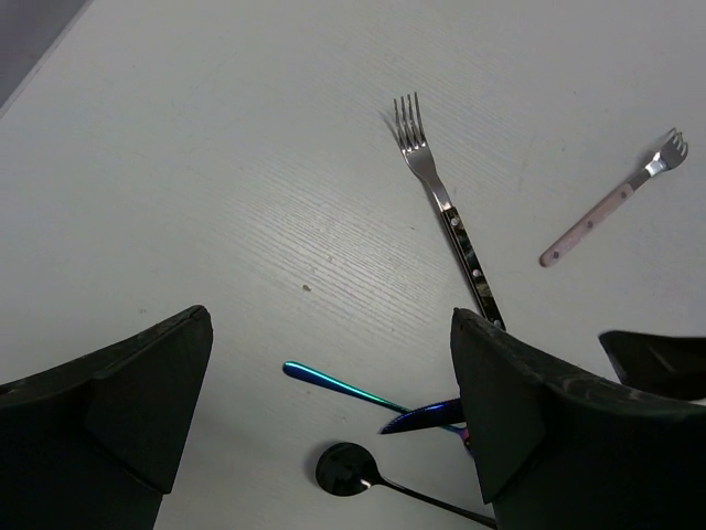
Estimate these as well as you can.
> Estimate depth: the surface at [413, 251]. Round it. Spell it out.
Thirty-six centimetres
> Is the surface at [592, 504] at a shallower depth than the surface at [249, 228]?
Yes
> Depth-wise, the surface at [510, 477] or the surface at [149, 326]: which comes first?
The surface at [510, 477]
> How far is the surface at [220, 442] from me, looking through this camera? Round it. Spell it out.
Thirty-one centimetres
> Measure the surface at [249, 228] to the surface at [592, 504], straight line. Round it. Spell it out.
Thirty centimetres
